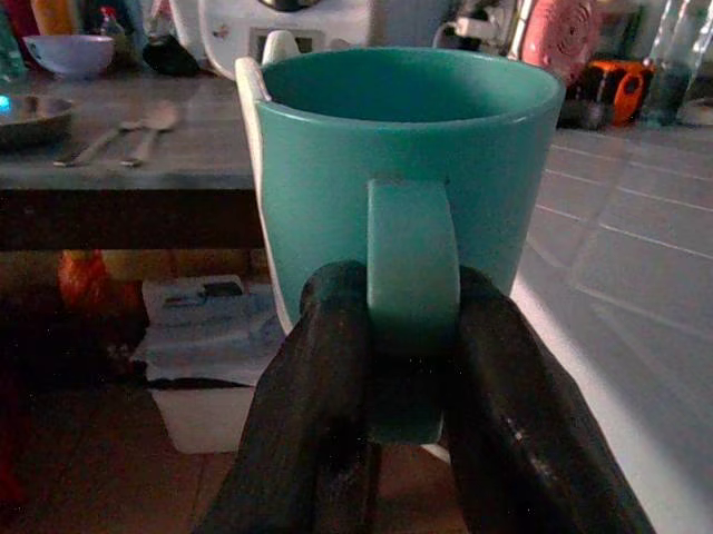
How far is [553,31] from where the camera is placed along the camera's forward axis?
2.032ft

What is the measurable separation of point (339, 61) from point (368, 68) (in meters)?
0.010

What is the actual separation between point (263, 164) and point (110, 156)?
0.410m

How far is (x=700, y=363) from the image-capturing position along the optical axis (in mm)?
196

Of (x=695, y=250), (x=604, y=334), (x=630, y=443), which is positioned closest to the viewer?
(x=630, y=443)

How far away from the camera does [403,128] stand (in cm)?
7.9

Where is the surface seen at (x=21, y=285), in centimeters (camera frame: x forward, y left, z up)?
(100.5, 74.0, -5.6)

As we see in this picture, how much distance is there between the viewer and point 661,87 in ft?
2.091

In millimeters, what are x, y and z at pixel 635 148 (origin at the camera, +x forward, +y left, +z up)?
(518, -322, 128)

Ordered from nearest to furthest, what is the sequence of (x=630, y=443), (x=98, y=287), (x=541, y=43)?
(x=630, y=443)
(x=541, y=43)
(x=98, y=287)

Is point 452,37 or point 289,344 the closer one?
point 289,344

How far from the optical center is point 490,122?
82 mm

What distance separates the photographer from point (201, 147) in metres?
0.478

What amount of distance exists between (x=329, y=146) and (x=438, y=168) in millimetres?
21

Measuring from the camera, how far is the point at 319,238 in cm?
10.1

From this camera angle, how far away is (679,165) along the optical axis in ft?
1.521

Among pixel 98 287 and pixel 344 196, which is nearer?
pixel 344 196

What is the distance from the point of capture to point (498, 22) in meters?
0.756

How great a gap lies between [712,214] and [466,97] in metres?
0.309

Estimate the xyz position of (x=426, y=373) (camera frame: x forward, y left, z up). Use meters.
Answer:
(0.079, -0.012, -0.020)

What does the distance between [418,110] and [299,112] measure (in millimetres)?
82

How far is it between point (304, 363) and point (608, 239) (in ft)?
0.987

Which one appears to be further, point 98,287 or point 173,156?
point 98,287
